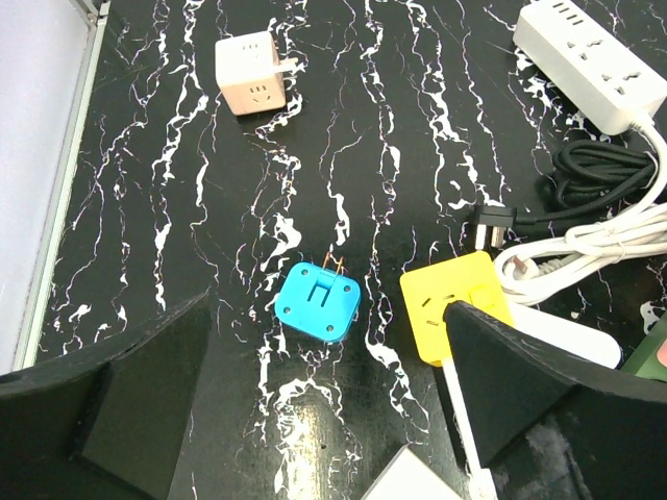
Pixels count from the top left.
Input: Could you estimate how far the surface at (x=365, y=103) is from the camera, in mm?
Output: That's 423 millimetres.
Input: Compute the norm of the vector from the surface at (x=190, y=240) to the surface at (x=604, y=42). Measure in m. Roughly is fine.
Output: 0.43 metres
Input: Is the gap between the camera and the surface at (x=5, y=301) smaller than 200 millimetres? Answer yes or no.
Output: no
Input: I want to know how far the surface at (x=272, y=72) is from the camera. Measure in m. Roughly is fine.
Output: Estimated at 0.39 metres.
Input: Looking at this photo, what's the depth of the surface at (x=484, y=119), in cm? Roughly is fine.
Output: Roughly 40 centimetres from the viewpoint.
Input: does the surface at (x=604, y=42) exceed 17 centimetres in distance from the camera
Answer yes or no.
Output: yes
